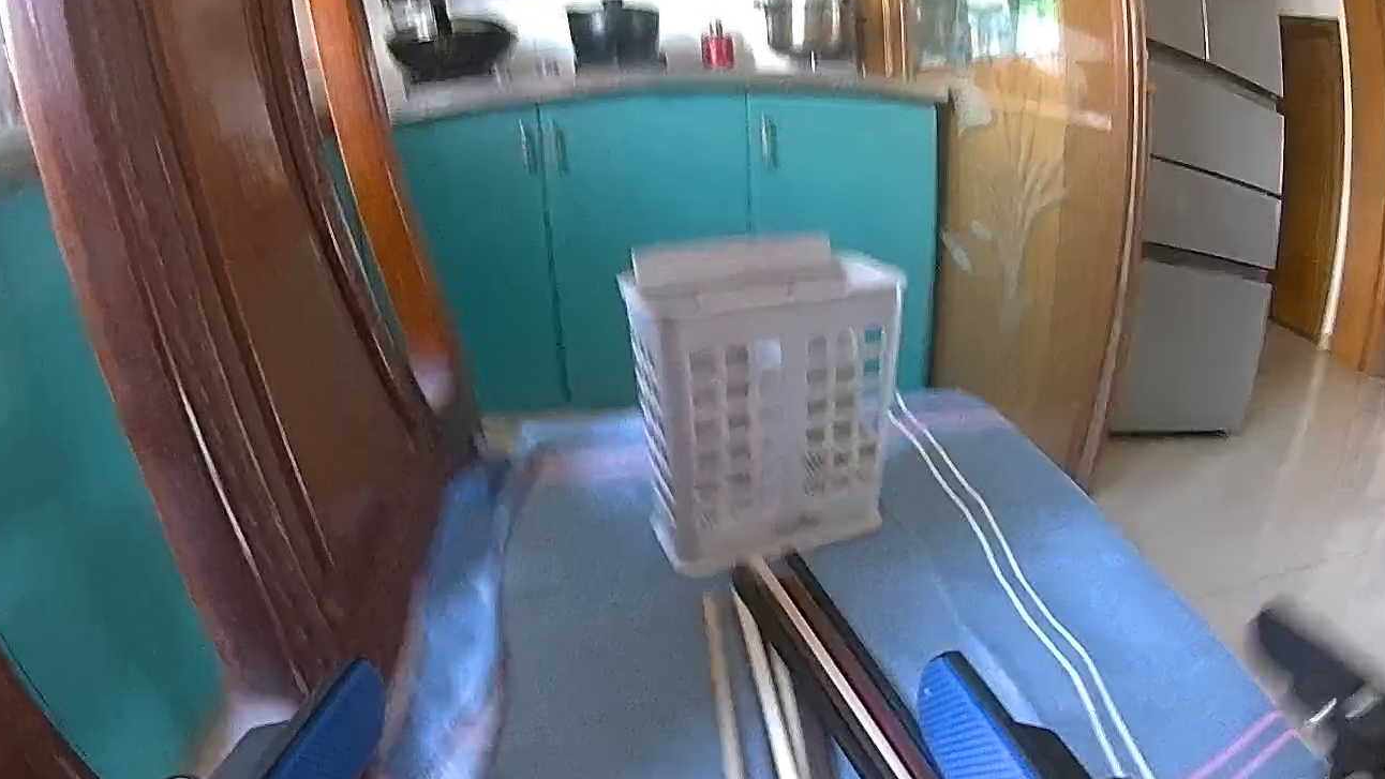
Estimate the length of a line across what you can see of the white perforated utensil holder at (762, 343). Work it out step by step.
Actual span ≈ 18.4 cm
Edges: (755, 239), (799, 545)
Apparent span = √((799 − 755)² + (545 − 239)²) = 309 px
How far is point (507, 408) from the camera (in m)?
1.487
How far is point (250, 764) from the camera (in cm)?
7.3
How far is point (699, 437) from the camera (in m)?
0.337
